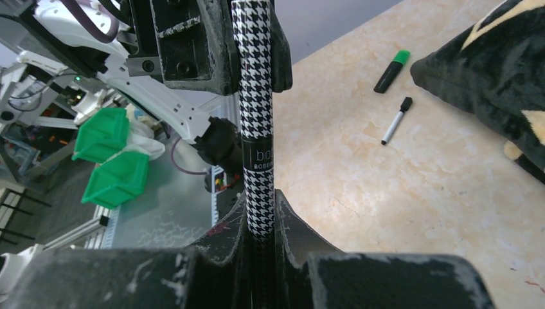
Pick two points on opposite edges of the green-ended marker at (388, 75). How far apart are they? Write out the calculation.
Real span ~ 11.1 cm
Edge pixels: (377, 92), (407, 50)
Span in the image = sqrt((407 - 377)**2 + (92 - 50)**2) = 52 px
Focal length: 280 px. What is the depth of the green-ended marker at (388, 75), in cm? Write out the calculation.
Depth = focal length * real span / span in the image = 280 * 11.1 / 52 = 59.8 cm
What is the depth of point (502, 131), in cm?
34.5
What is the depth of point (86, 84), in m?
1.29
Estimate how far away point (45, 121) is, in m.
2.49
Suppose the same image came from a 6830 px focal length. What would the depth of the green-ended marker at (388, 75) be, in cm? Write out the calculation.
Depth = focal length * real span / span in the image = 6830 * 11.1 / 52 = 1457.9 cm
